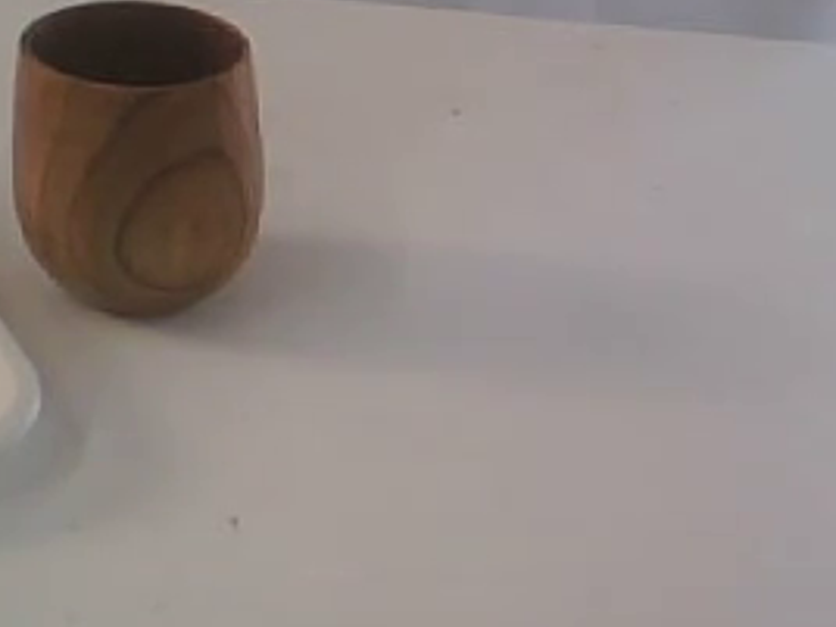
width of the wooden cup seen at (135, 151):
0.078 m
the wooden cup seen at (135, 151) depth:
0.463 m
